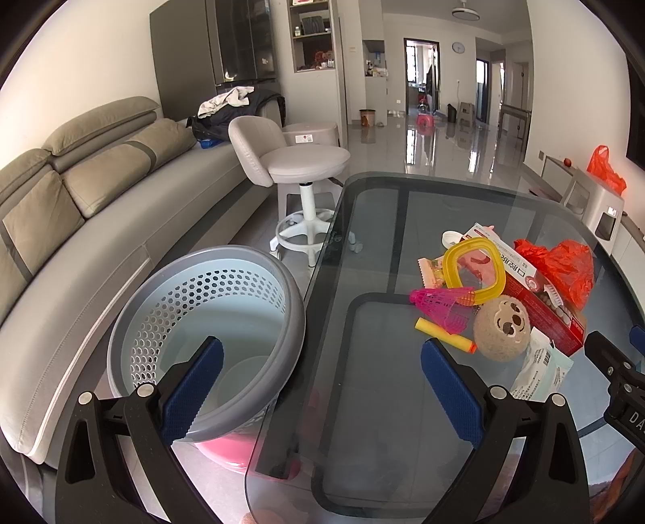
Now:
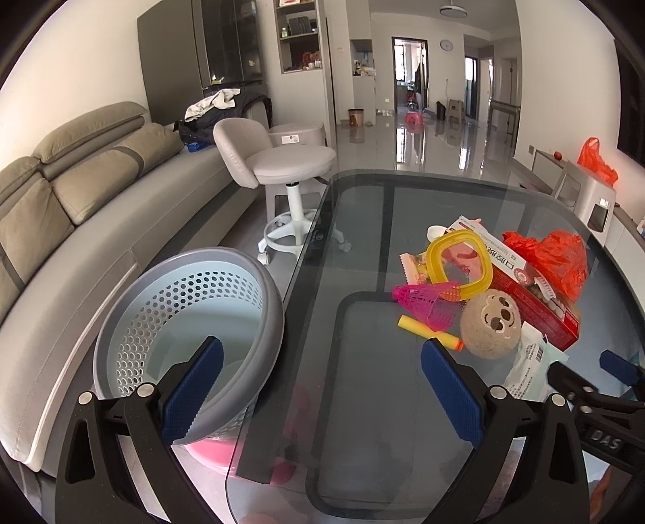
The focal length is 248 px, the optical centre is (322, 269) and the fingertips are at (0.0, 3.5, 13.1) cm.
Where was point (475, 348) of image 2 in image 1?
[488, 350]
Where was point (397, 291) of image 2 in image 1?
[415, 294]
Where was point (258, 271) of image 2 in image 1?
[279, 270]
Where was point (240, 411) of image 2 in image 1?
[261, 409]
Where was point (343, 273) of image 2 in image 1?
[352, 273]
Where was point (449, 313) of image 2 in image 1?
[463, 317]
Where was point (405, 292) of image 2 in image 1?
[423, 295]
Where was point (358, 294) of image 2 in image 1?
[369, 295]
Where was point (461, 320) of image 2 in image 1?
[474, 324]
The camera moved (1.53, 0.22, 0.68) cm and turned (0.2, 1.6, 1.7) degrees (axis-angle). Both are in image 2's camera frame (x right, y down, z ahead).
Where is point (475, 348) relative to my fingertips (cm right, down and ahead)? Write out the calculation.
In image 1: (488, 350)
Lens distortion: too large to triangulate
Depth ≈ 18.2 cm
Right of the camera ≈ 13.7 cm
Down from the camera ≈ 7.0 cm
Offset = (right, down, depth) - fingertips = (13.7, 7.0, 18.2) - (0.0, 3.5, 13.1) = (13.7, 3.5, 5.1) cm
Would the fingertips close on that exact spot? no
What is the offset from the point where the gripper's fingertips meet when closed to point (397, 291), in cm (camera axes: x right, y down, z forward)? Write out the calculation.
In image 1: (415, 294)
Lens distortion: too large to triangulate
Depth ≈ 24.8 cm
Right of the camera ≈ 7.8 cm
Down from the camera ≈ 2.3 cm
Offset = (right, down, depth) - fingertips = (7.8, 2.3, 24.8) - (0.0, 3.5, 13.1) = (7.8, -1.2, 11.7) cm
Would the fingertips close on that exact spot? no
